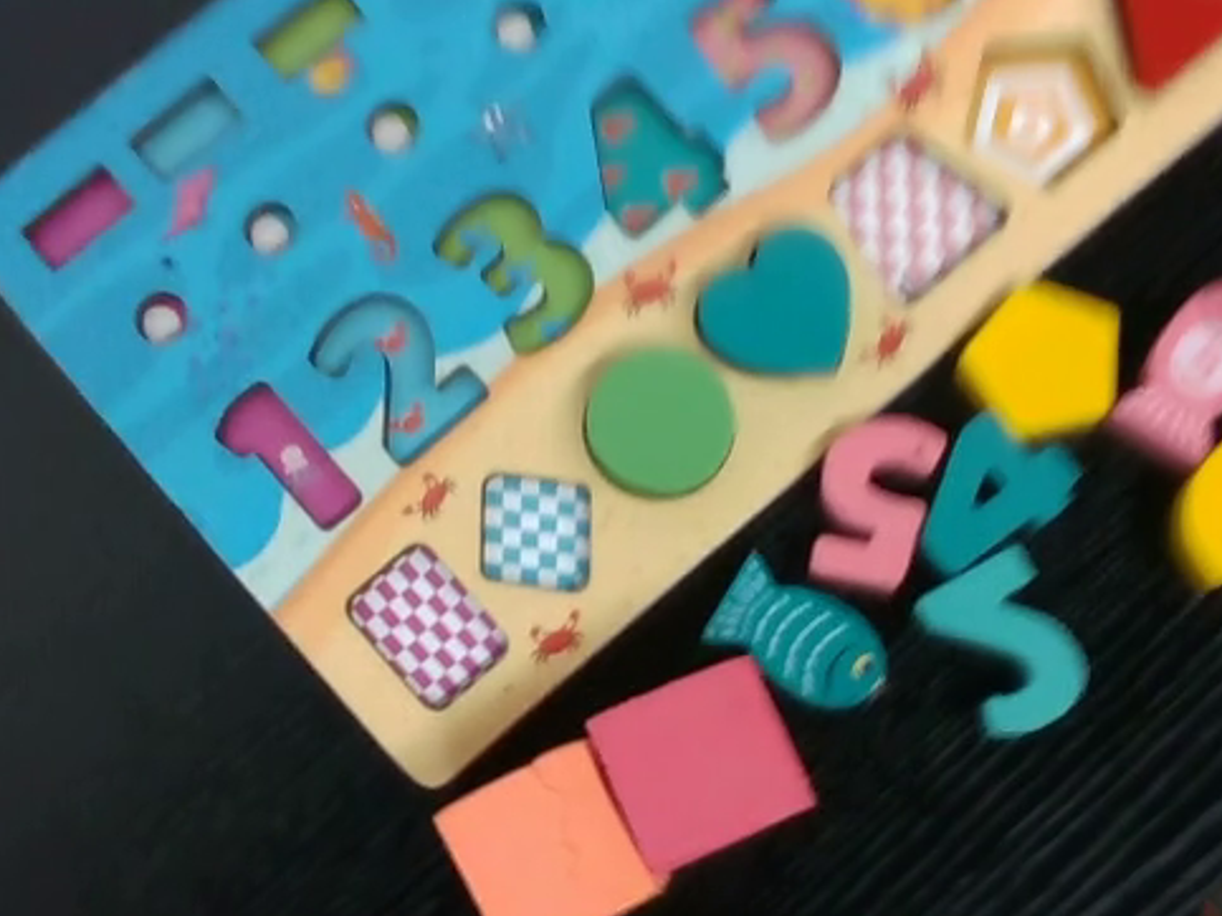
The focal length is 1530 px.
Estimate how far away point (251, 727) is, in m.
0.36
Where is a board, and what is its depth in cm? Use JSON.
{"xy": [428, 327], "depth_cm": 37.0}
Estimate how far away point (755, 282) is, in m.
0.35
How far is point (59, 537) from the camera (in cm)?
36.7
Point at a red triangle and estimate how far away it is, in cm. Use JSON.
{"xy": [1177, 36], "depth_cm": 35.7}
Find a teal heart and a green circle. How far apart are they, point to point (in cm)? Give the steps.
Teal heart: pixel (772, 317), depth: about 35.3 cm
Green circle: pixel (659, 416), depth: about 35.5 cm
Offset across the image: about 3.4 cm
Depth offset = 35.5 - 35.3 = 0.2 cm
Total distance = sqrt(offset across the image^2 + depth offset^2) = sqrt(3.4^2 + 0.2^2) = 3.4 cm
